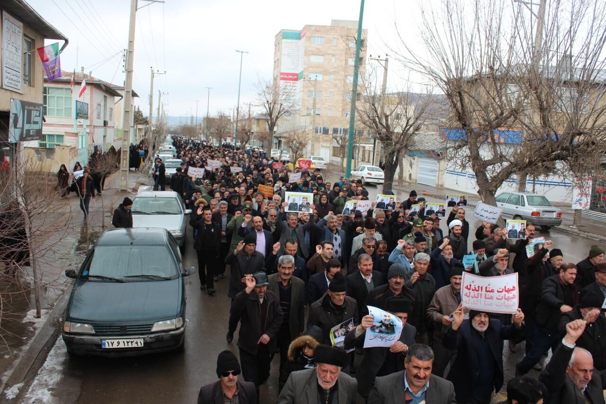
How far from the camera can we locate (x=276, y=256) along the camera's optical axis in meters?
8.84

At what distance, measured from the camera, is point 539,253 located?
7477 millimetres

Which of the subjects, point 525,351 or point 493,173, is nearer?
point 525,351

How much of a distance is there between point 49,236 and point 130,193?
20048mm

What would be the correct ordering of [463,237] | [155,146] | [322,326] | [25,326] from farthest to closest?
[155,146]
[463,237]
[25,326]
[322,326]

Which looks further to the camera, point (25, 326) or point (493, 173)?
point (493, 173)

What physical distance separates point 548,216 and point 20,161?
778 inches

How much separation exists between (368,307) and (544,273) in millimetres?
4411

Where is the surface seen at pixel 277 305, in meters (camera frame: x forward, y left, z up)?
(5.86, 0.29, -1.15)

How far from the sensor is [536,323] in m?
6.85

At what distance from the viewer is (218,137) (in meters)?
71.4

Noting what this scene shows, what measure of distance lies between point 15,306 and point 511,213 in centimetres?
1951

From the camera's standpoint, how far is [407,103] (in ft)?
69.4

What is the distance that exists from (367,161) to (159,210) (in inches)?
1690

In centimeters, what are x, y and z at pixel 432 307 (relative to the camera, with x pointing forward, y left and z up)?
(622, -153, -124)

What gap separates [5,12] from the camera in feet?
49.5

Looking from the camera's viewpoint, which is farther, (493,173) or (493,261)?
(493,173)

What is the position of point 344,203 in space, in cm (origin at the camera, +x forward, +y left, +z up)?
(1380, -110, -5)

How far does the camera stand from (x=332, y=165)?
203ft

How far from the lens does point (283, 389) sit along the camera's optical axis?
4016 mm

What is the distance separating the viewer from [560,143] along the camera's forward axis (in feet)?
32.4

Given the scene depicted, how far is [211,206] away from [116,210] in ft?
7.01

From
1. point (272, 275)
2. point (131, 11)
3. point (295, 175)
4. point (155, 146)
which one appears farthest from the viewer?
point (155, 146)
